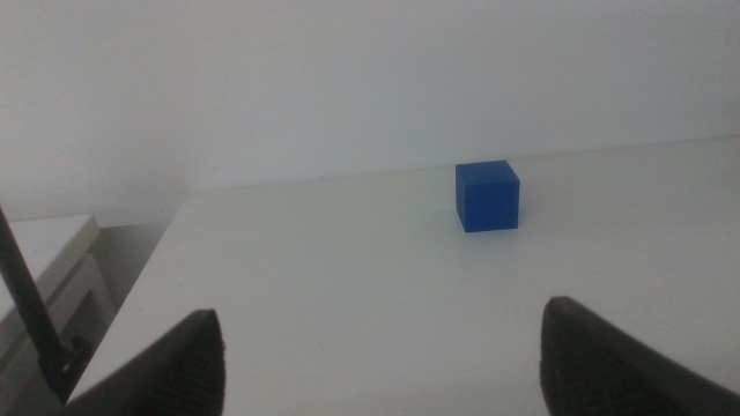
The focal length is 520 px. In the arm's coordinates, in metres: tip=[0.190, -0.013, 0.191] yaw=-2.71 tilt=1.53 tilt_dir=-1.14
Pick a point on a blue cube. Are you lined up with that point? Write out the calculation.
Blue cube: at (487, 180)
Spot straight below the gripper: below the image
Offset right in the image ≈ 0.098 m
Offset up in the image ≈ 0.348 m
Image right, in the arm's axes = (cos(yaw), sin(yaw)) = (cos(-2.71), sin(-2.71)) = (-0.908, -0.418)
Image up, in the arm's axes = (-sin(yaw), cos(yaw)) = (0.418, -0.908)
Move = offset right * image right + offset up * image up = 0.098 * (-0.908, -0.418) + 0.348 * (0.418, -0.908) = (0.056, -0.357) m
New position = tip + move = (0.190, -0.013) + (0.056, -0.357) = (0.246, -0.370) m
Length of the move = sqrt(0.056^2 + (-0.357)^2) = 0.361 m
Lined up (within 0.02 m)? 0.361 >= 0.02, so no
